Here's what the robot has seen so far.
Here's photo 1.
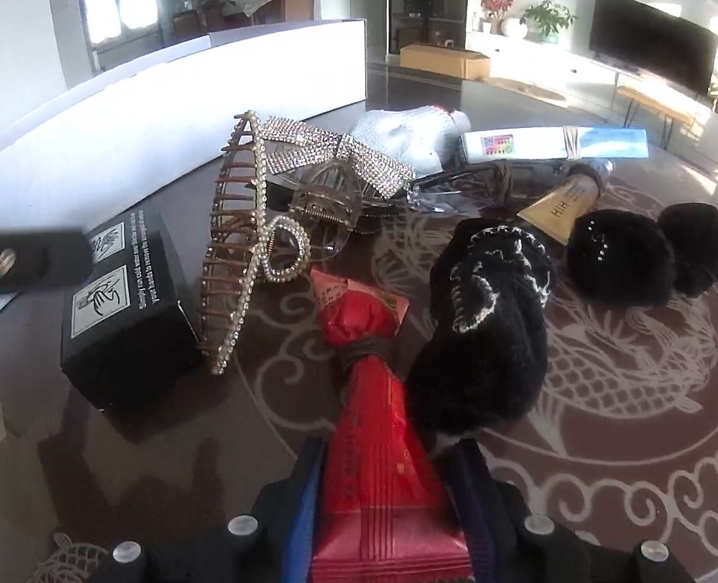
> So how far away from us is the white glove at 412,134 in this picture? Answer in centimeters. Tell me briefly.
Looks like 23.5 centimeters.
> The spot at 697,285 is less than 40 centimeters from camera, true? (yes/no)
yes
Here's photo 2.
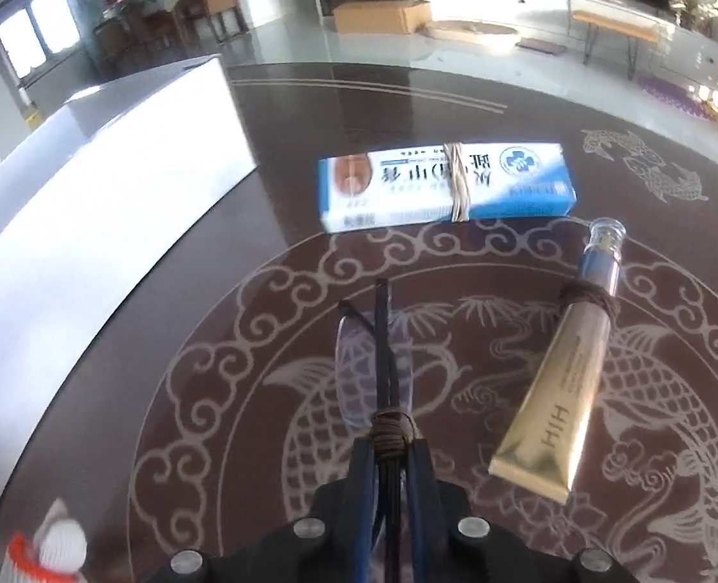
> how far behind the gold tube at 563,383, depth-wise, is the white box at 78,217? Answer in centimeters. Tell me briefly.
It's 5.1 centimeters farther away.
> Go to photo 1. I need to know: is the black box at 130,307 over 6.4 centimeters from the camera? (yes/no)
yes
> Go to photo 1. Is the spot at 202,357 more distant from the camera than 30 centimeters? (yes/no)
no
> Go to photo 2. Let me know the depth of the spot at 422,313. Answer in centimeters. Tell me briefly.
Roughly 18.5 centimeters.
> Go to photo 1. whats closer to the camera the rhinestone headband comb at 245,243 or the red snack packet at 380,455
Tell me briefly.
The red snack packet is nearer the lens.
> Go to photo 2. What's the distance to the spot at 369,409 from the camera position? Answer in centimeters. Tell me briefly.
Looks like 15.9 centimeters.
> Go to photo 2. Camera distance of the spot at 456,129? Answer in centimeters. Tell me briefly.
Depth: 29.5 centimeters.
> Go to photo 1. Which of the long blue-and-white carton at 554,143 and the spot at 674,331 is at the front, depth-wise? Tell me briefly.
It's the spot at 674,331.
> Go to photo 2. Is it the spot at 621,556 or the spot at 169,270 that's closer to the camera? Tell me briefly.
That's the spot at 621,556.
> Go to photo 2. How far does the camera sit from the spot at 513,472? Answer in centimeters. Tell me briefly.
It's roughly 12.4 centimeters from the lens.
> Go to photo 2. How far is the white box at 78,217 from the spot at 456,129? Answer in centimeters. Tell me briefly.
About 27.5 centimeters, straight-line.
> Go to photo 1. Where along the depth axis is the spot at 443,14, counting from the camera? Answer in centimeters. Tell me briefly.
It's about 266.0 centimeters away.
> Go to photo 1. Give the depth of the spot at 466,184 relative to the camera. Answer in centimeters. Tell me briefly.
Maybe 23.4 centimeters.
